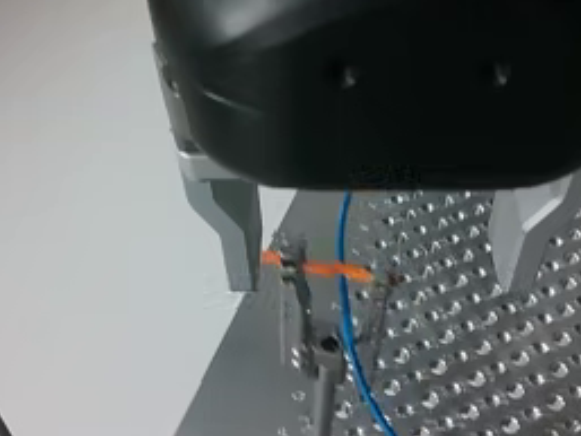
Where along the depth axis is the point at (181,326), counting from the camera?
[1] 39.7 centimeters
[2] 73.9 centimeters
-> 1
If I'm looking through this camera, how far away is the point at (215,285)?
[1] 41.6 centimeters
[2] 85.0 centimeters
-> 1
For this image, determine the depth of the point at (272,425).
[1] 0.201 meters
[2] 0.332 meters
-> 2
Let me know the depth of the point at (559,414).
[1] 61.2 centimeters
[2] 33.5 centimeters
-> 2
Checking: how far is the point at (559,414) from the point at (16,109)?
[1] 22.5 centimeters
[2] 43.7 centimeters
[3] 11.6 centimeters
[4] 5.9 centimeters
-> 2
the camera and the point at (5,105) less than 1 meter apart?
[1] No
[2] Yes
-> 2
